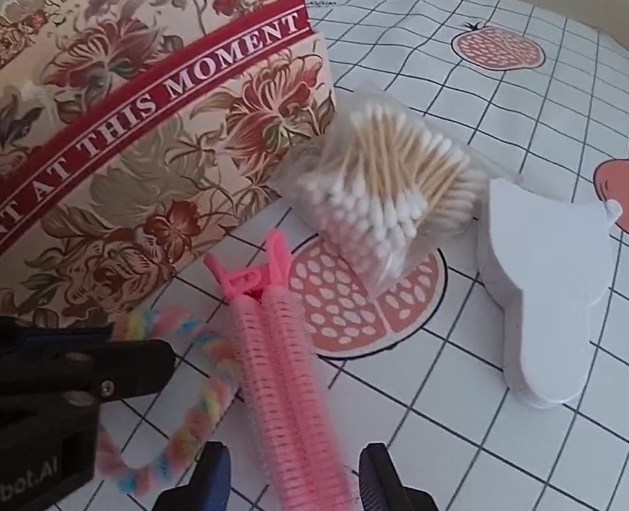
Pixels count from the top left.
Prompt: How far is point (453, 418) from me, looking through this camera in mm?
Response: 134

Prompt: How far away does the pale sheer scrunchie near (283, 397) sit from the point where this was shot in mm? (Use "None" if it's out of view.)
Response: None

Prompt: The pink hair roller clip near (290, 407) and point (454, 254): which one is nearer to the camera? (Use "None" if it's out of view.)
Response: pink hair roller clip near (290, 407)

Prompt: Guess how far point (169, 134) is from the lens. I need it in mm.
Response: 137

